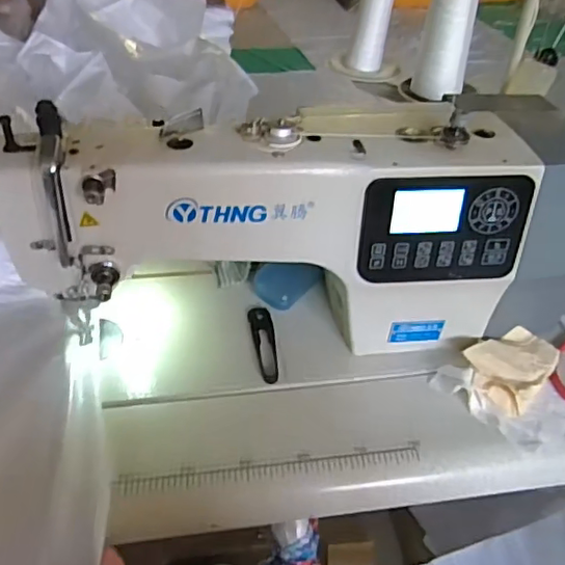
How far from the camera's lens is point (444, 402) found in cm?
58.6

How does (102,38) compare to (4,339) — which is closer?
(4,339)

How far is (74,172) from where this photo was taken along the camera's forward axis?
0.46 meters

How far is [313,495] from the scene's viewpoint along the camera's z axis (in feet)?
1.76

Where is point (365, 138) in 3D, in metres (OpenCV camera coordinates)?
(0.072, -0.126, 0.514)

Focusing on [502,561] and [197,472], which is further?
[502,561]

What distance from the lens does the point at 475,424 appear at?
0.58 meters

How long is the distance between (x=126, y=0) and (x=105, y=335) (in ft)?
6.45

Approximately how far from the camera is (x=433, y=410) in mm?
577

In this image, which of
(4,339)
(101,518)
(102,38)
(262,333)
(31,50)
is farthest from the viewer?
(102,38)

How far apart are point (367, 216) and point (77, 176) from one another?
0.787ft

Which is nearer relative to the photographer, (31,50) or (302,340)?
(302,340)

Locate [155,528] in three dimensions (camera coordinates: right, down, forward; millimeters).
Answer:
(-105, 201, 502)

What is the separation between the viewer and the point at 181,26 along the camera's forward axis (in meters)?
2.26

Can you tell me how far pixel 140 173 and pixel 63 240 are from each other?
0.282 feet

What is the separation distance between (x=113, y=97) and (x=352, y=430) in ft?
3.87

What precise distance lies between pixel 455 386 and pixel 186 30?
210.2 cm

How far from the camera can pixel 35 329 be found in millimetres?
604

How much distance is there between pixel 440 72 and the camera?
861 millimetres

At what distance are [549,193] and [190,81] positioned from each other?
1243 mm

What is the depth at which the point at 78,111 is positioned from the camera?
1.39 meters

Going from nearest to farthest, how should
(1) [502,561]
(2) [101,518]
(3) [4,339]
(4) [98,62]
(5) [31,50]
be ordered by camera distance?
1. (2) [101,518]
2. (3) [4,339]
3. (1) [502,561]
4. (4) [98,62]
5. (5) [31,50]

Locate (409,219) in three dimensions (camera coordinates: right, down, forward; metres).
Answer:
(0.109, -0.054, 0.510)
